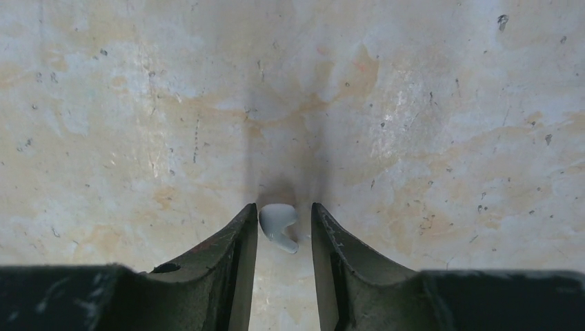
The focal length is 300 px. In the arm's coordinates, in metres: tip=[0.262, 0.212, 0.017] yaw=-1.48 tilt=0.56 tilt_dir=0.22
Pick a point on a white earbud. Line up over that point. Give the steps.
White earbud: pixel (279, 216)
Where the gripper would land: (284, 208)
Error right in the picture ≈ -0.002 m
Error up in the picture ≈ -0.004 m
Picture right, in the arm's axes = (cos(yaw), sin(yaw)) = (cos(-1.48), sin(-1.48)) = (0.091, -0.996)
Picture up, in the arm's axes = (-sin(yaw), cos(yaw)) = (0.996, 0.091)
Move = error right × picture right + error up × picture up = -0.002 × (0.091, -0.996) + (-0.004) × (0.996, 0.091) = (-0.004, 0.002) m
New position = tip + move = (0.262, 0.212) + (-0.004, 0.002) = (0.258, 0.214) m
Distance to move = √((-0.004)² + 0.002²) = 0.004 m
Lined up before the move (within 0.02 m)? 0.004 < 0.02, so yes
